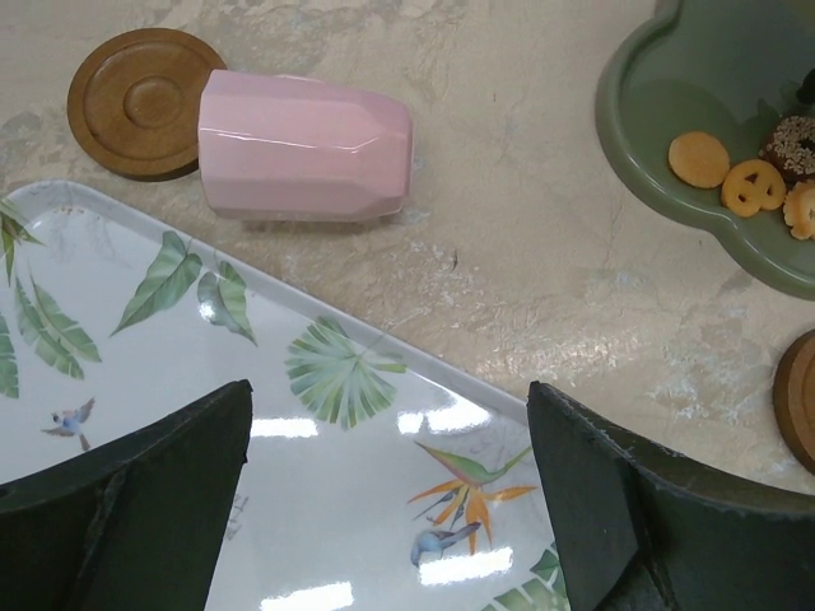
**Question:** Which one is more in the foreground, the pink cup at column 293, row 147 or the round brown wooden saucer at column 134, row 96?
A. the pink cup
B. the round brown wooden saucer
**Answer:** A.

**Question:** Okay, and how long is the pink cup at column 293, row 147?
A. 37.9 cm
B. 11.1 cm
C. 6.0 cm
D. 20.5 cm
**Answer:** B.

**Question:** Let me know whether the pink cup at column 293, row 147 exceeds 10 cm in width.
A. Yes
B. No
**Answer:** B.

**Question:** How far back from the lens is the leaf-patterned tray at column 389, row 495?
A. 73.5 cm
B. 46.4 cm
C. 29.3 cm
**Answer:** C.

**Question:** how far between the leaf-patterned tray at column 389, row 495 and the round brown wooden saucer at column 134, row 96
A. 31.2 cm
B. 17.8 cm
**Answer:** A.

